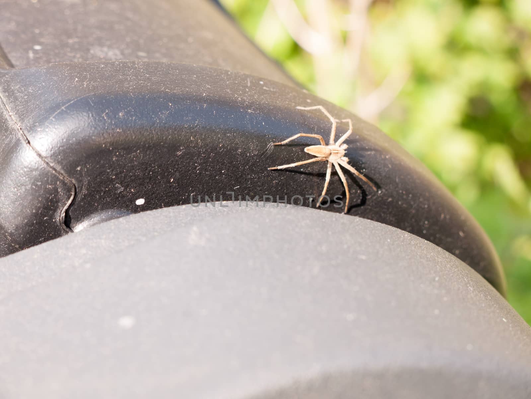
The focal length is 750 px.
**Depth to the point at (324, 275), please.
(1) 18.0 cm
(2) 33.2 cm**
1

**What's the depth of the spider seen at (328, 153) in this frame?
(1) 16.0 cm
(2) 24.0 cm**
2

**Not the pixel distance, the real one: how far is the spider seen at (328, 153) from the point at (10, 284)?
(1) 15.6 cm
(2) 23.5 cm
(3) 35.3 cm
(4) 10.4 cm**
4

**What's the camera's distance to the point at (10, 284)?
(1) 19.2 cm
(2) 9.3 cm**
1

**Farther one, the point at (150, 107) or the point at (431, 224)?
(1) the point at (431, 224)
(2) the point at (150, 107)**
1

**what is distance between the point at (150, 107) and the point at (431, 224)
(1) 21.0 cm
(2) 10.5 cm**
2

